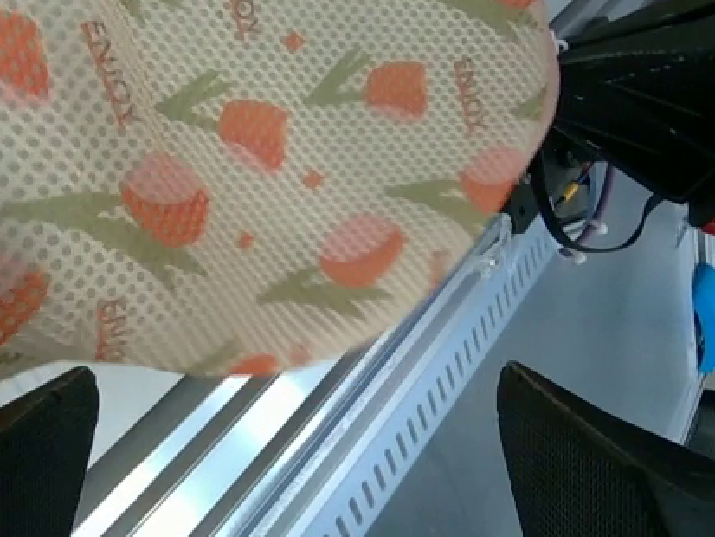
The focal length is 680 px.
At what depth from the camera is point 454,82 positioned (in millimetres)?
216

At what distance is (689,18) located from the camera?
22.2cm

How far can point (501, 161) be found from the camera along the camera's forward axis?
22.9 centimetres

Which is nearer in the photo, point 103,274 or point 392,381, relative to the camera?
point 103,274

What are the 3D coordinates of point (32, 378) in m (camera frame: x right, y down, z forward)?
(-0.096, 0.032, 0.191)

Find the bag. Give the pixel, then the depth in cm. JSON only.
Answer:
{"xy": [135, 116], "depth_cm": 15.4}

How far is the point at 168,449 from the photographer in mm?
232

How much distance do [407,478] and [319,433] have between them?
0.276ft

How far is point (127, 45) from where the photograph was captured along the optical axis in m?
0.156

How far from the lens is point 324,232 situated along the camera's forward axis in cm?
20.2

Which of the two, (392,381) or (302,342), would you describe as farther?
(392,381)

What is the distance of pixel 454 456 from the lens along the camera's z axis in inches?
15.65

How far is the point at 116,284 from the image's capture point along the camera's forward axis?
0.490 feet

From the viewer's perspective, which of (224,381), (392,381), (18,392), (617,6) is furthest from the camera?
(617,6)

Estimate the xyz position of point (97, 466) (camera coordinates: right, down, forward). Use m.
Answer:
(-0.084, 0.064, 0.211)

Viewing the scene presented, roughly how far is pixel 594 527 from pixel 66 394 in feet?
0.311

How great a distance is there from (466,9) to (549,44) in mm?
37

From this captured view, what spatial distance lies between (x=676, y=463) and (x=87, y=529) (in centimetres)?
18.2
